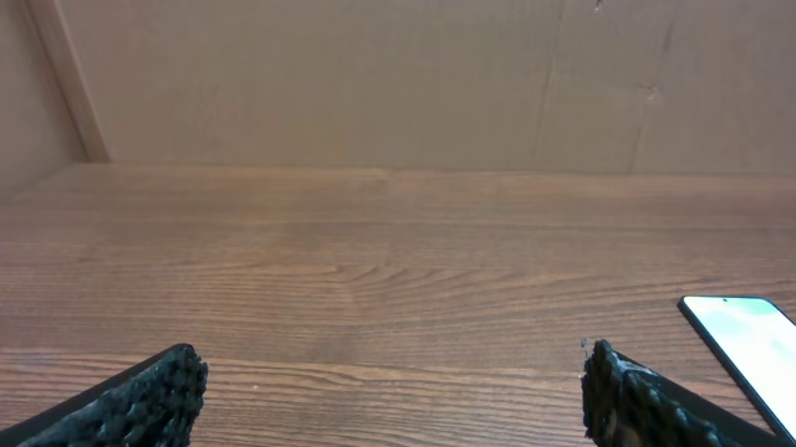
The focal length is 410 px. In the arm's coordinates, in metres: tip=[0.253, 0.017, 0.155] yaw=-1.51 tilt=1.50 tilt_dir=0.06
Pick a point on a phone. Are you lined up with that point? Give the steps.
Phone: pixel (741, 324)
Spot straight below the gripper: below the image
Offset right in the image ≈ 0.282 m
Offset up in the image ≈ 0.176 m
Image right, in the arm's axes = (cos(yaw), sin(yaw)) = (cos(-1.51), sin(-1.51)) = (0.061, -0.998)
Image up, in the arm's axes = (-sin(yaw), cos(yaw)) = (0.998, 0.061)
Move = offset right · image right + offset up · image up = 0.282 · (0.061, -0.998) + 0.176 · (0.998, 0.061) = (0.193, -0.271) m
New position = tip + move = (0.253, 0.017) + (0.193, -0.271) = (0.446, -0.254) m
Length of the move = √(0.193² + (-0.271)²) = 0.333 m
Lined up (within 0.02 m)? 0.333 ≥ 0.02, so no
